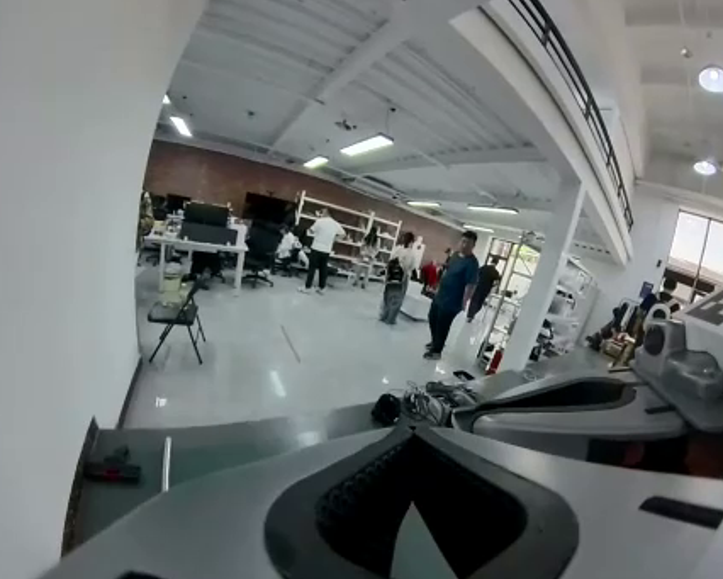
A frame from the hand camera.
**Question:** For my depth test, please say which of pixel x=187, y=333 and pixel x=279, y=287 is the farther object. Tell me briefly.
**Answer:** Pixel x=279, y=287, I'd say.

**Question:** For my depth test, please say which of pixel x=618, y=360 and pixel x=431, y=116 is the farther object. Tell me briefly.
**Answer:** Pixel x=618, y=360, I'd say.

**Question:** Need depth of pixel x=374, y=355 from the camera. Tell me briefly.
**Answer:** Roughly 3.09 m from the viewpoint.

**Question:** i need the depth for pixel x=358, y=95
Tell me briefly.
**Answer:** It's about 2.60 m away.

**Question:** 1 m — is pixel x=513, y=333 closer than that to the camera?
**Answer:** no

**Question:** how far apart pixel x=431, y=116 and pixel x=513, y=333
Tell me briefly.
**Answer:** About 2.83 m apart.

